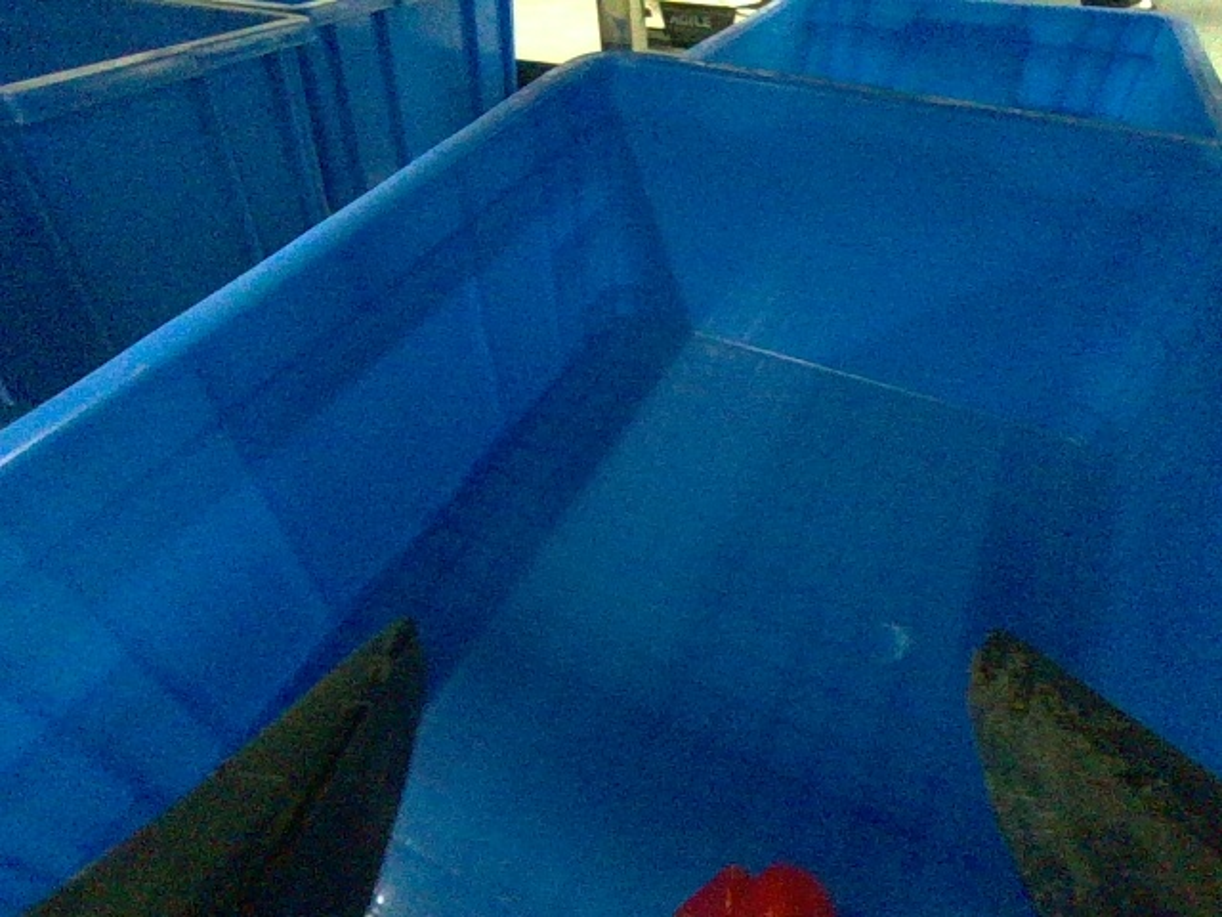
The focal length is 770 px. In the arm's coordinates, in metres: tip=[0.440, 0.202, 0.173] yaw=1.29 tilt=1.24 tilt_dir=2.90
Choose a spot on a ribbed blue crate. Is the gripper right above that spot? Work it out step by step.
Ribbed blue crate: pixel (230, 440)
Spot straight below the gripper: below the image
Error right in the image ~ -0.153 m
Error up in the image ~ 0.127 m
Image right, in the arm's axes = (cos(yaw), sin(yaw)) = (cos(1.29), sin(1.29)) = (0.277, 0.961)
Image up, in the arm's axes = (-sin(yaw), cos(yaw)) = (-0.961, 0.277)
Move = error right * image right + error up * image up = -0.153 * (0.277, 0.961) + 0.127 * (-0.961, 0.277) = (-0.164, -0.112) m
Target = tip + move = (0.440, 0.202) + (-0.164, -0.112) = (0.276, 0.090) m
Length of the move = sqrt((-0.164)**2 + (-0.112)**2) = 0.199 m
Lined up (within 0.02 m)? 0.199 >= 0.02, so no
